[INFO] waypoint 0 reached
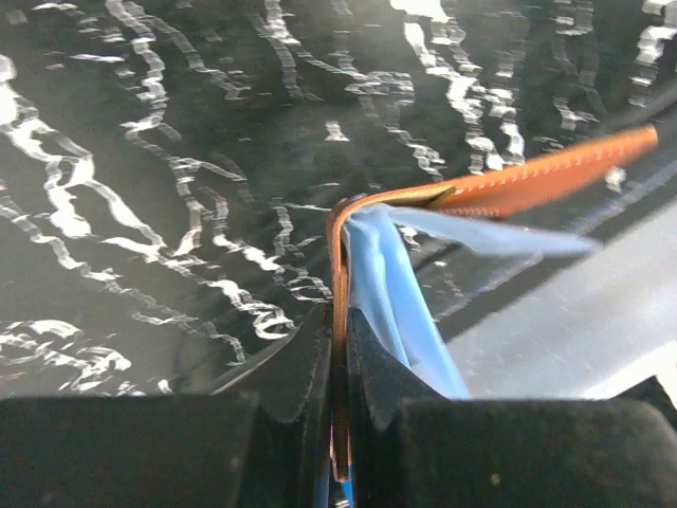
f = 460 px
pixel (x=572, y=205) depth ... 39 centimeters.
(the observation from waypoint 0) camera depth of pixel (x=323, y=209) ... 31 centimeters.
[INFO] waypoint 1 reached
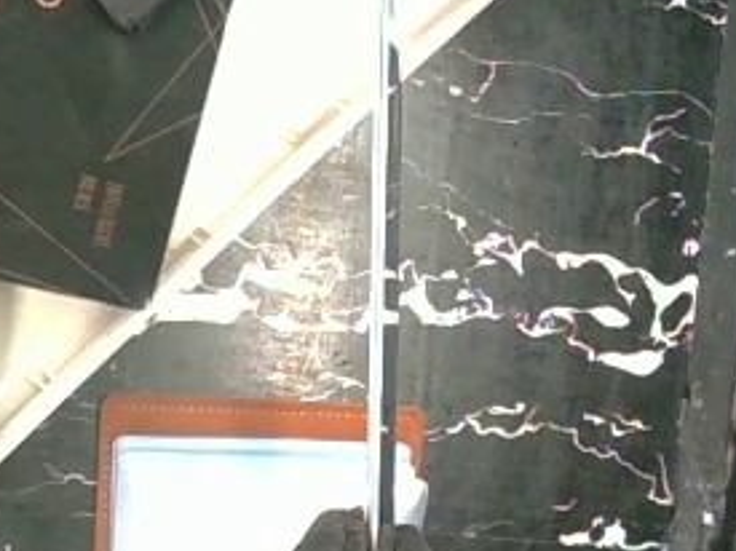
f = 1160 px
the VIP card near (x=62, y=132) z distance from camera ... 25 centimeters.
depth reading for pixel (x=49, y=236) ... 25 centimeters.
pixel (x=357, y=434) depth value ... 37 centimeters.
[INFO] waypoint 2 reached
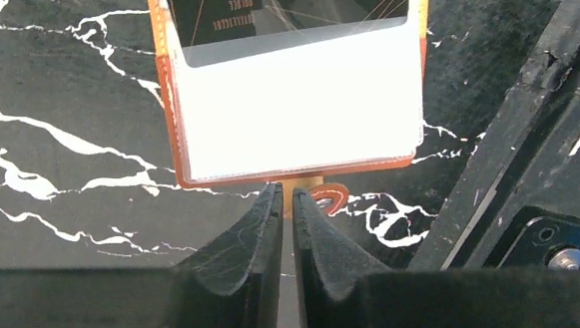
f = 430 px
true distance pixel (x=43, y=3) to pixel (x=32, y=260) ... 12 centimeters.
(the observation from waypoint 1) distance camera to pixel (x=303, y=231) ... 38 centimeters.
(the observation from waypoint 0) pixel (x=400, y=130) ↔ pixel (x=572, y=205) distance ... 20 centimeters.
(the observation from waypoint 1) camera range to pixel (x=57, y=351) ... 35 centimeters.
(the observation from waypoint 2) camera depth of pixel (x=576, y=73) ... 20 centimeters.
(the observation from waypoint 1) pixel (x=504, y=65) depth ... 41 centimeters.
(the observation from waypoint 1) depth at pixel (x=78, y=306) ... 35 centimeters.
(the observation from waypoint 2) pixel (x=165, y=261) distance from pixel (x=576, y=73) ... 21 centimeters.
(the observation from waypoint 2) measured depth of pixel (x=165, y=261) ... 21 centimeters.
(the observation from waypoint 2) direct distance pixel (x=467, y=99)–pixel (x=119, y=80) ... 15 centimeters.
